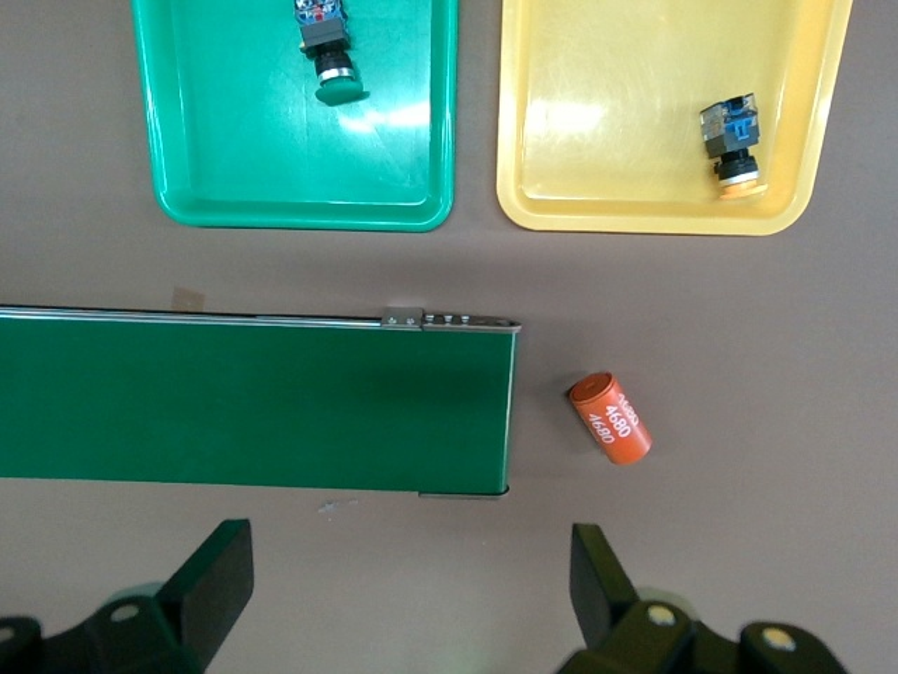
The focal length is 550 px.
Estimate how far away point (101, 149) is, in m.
0.470
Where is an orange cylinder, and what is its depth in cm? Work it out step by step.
Pixel: (599, 400)
Endpoints: (586, 378), (637, 461)
Size in pixels = √((637 - 586)² + (461 - 378)²) = 97 px
True size ≈ 9.0 cm
Distance from the camera = focal length × true size / size in pixels = 550 × 9.0 / 97 = 51.0 cm
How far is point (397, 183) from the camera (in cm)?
47.6
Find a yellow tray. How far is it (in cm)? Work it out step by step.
Pixel: (609, 80)
Endpoints: (500, 117), (827, 117)
Size in pixels = 827 - 500 = 327 px
True size ≈ 26.5 cm
Distance from the camera = focal length × true size / size in pixels = 550 × 26.5 / 327 = 44.6 cm
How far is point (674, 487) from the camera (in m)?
0.562
